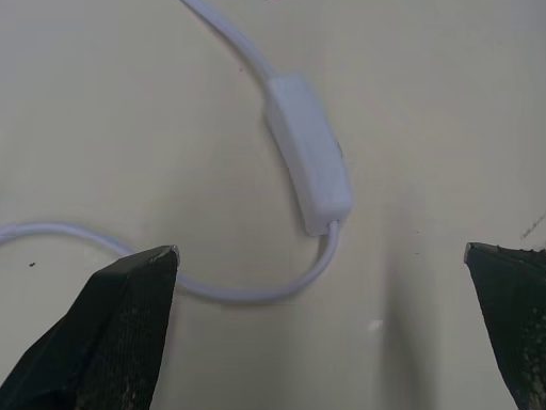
How far off is the spot at pixel x=148, y=281 from whoever took this picture?
A) 4.2 cm
B) 8.4 cm
B
How far off is the spot at pixel x=372, y=342 from whoever took this picture?
A) 13.3 cm
B) 9.3 cm
A
How far off is the spot at pixel x=397, y=266 from whoever took this picture?
A) 28.1 cm
B) 3.8 cm
C) 14.4 cm
D) 7.4 cm
C
How far off is the spot at pixel x=230, y=220 from whoever took this picture?
A) 7.1 cm
B) 73.2 cm
C) 33.6 cm
D) 15.4 cm
D
How far off is the spot at pixel x=392, y=213 from whoever took this picture?
A) 15.3 cm
B) 8.3 cm
A
How far off is the spot at pixel x=182, y=173 from whoever took this picture?
A) 16.4 cm
B) 35.7 cm
C) 7.5 cm
A
